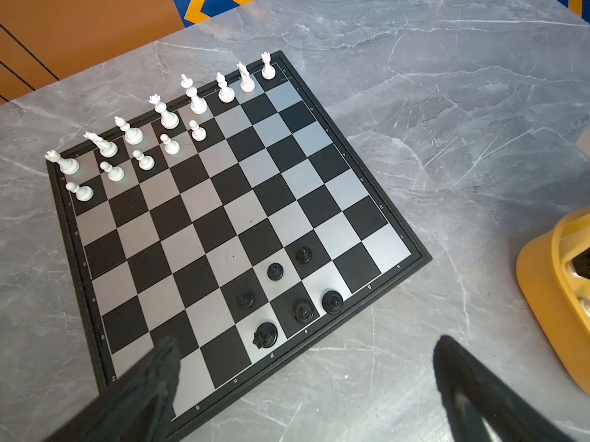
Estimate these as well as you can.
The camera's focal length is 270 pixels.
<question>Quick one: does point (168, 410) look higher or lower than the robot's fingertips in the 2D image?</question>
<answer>lower</answer>
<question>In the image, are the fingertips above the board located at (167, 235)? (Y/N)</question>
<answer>N</answer>
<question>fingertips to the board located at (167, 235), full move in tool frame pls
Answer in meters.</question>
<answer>0.144 meters to the left, 0.067 meters down, 0.174 meters forward</answer>
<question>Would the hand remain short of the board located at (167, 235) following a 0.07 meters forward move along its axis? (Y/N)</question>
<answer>Y</answer>
